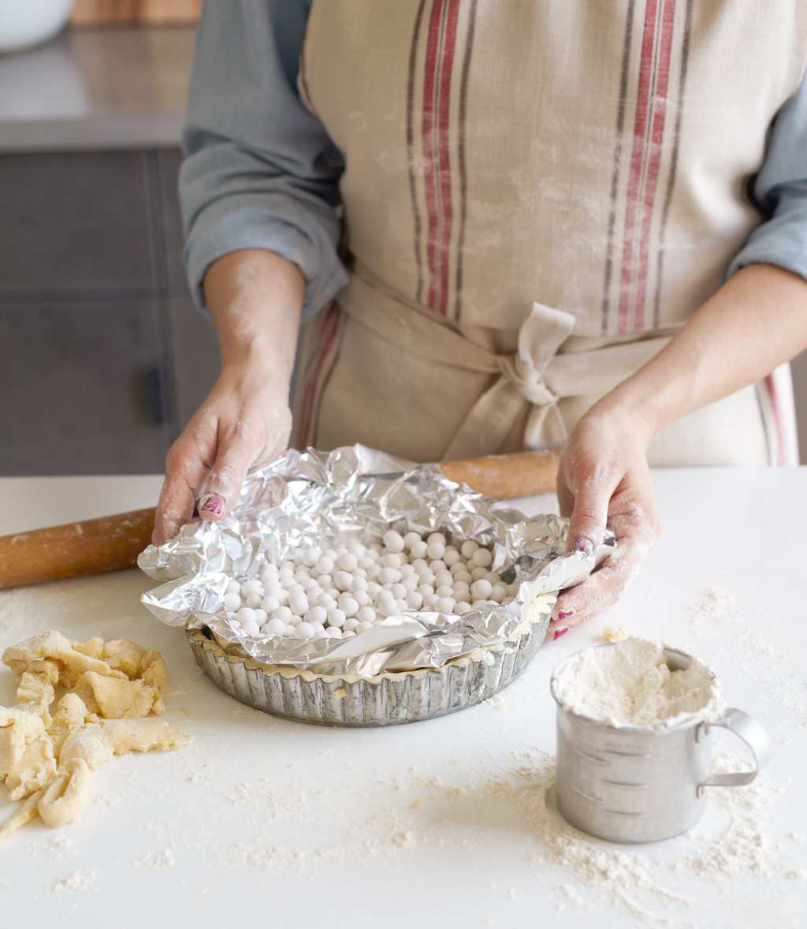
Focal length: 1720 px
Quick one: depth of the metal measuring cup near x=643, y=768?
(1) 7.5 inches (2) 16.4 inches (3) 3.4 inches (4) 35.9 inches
(4) 35.9 inches
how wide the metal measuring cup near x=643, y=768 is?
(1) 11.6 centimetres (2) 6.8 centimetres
(1) 11.6 centimetres
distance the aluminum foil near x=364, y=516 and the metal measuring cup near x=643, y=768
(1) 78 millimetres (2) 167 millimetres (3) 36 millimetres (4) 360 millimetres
(4) 360 millimetres
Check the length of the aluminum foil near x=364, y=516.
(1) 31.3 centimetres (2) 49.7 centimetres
(1) 31.3 centimetres
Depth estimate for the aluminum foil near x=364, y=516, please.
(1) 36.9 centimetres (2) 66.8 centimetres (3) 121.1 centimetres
(3) 121.1 centimetres
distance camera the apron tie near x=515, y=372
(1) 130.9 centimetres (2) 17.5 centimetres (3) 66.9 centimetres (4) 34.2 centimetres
(1) 130.9 centimetres
